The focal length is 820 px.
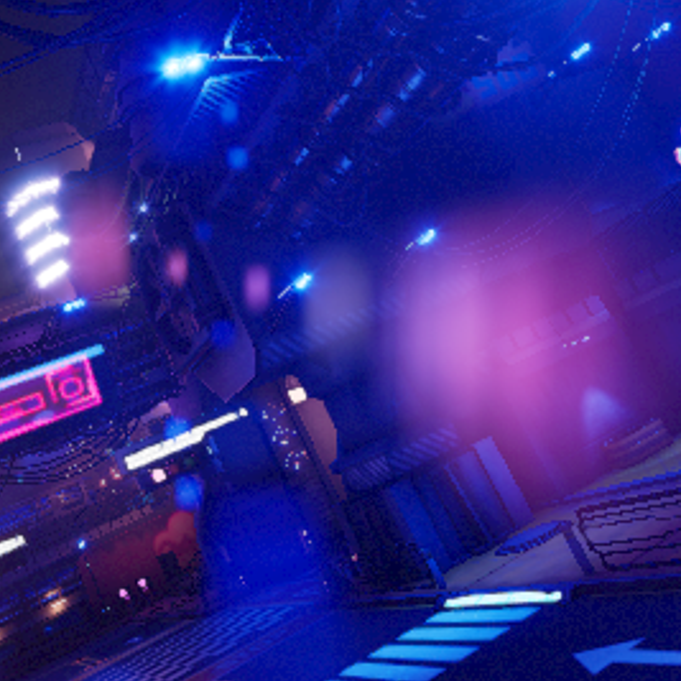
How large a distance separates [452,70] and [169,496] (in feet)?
172

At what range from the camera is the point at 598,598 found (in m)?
16.7

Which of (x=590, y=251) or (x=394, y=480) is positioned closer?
(x=394, y=480)

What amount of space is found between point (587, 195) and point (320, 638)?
1840 cm

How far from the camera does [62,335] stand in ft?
133

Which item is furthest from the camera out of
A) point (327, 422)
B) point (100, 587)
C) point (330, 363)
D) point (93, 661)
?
point (100, 587)

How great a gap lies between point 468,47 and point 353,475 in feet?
47.9

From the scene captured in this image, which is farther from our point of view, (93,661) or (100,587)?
(100,587)

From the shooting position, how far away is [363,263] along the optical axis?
26.3 m

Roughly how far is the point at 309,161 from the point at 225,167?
2463mm

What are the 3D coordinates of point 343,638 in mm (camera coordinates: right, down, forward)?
(-131, 7816, 22669)

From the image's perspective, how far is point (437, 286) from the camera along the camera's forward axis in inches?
1151

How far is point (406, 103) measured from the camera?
19028 mm

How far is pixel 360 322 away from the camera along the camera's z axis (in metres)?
26.1

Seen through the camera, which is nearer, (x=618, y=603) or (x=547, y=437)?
(x=618, y=603)

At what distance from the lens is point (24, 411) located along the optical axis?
39418 millimetres

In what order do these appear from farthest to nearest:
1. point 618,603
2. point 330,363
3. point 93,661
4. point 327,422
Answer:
point 327,422, point 93,661, point 330,363, point 618,603

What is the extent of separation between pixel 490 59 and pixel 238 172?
730 centimetres

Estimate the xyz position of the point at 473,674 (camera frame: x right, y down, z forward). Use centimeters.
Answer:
(217, 579, 1545)

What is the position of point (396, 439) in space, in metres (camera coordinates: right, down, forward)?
(1.50, 2.91, 25.70)

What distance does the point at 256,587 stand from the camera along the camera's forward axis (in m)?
41.3

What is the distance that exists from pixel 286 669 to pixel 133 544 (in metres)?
43.2

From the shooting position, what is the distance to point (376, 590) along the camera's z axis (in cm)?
2568
